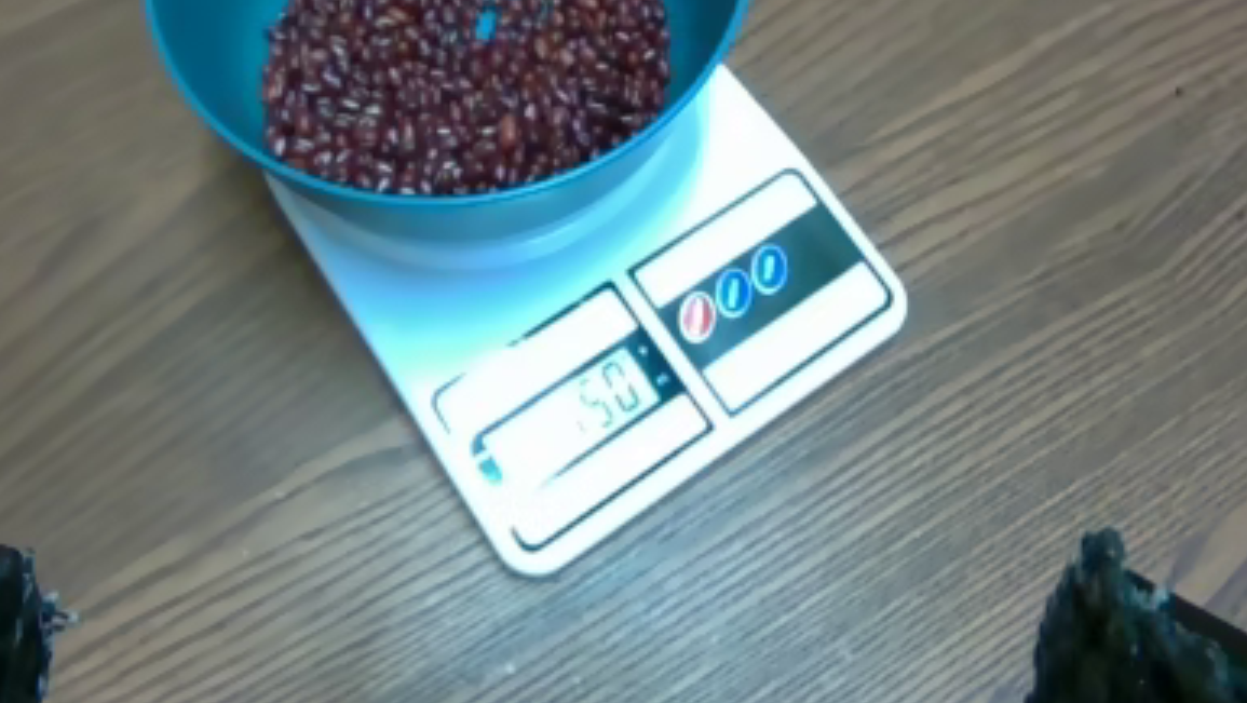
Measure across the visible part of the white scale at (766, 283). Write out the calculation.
Physical span ≈ 15.0 cm
Edges: (398, 386), (789, 143)
Span in pixels = √((789 - 398)² + (386 - 143)²) = 460 px
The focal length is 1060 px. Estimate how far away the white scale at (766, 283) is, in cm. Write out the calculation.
Depth = focal length · physical span / span in pixels = 1060 · 15.0 / 460 = 34.6 cm
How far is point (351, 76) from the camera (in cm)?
33.0
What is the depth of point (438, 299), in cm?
32.9
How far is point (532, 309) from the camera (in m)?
0.329
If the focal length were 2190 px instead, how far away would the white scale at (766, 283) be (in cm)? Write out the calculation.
Depth = focal length · physical span / span in pixels = 2190 · 15.0 / 460 = 71.4 cm
